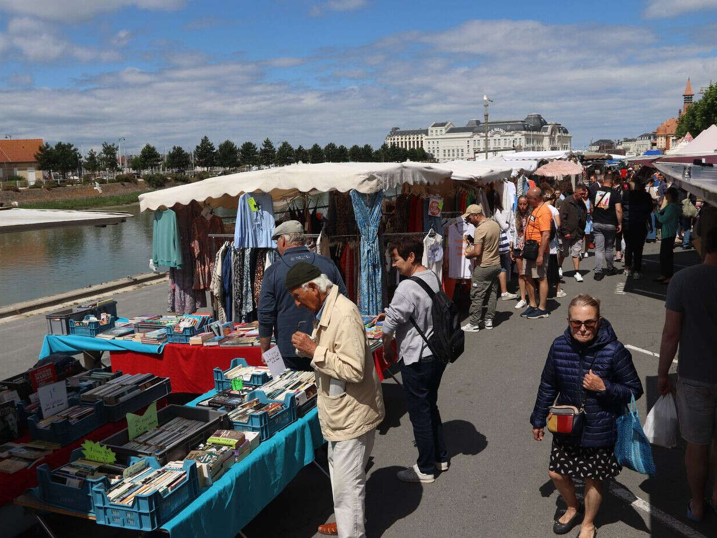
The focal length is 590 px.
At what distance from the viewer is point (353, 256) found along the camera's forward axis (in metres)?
7.43

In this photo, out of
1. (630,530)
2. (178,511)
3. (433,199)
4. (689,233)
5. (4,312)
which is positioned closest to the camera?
(178,511)

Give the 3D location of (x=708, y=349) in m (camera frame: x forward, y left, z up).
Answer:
(3.24, -1.92, -0.44)

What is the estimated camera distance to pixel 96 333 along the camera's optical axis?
6.17 m

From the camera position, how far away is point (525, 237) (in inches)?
322

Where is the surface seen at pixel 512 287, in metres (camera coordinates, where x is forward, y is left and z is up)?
(10.81, -2.84, -0.34)

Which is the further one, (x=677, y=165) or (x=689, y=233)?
(x=689, y=233)

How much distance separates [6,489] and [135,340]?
2645 millimetres

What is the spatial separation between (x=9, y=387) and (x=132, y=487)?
86.5 inches

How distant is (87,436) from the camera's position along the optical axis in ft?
13.0

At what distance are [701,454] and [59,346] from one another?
5938 mm

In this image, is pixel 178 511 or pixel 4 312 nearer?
pixel 178 511

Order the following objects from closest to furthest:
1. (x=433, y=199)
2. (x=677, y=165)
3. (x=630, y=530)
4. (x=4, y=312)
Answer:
(x=630, y=530) → (x=677, y=165) → (x=433, y=199) → (x=4, y=312)

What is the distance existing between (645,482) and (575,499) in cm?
86

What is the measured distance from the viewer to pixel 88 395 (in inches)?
168

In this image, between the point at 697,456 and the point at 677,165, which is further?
the point at 677,165

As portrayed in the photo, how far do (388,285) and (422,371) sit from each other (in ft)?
13.6

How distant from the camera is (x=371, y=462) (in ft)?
14.6

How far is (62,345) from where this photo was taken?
246 inches

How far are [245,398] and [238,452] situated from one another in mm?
772

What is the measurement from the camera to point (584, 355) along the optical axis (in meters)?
3.12

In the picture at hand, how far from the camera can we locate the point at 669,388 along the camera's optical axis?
337 cm

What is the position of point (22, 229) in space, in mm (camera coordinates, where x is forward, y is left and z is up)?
(3765, 2177, 254)
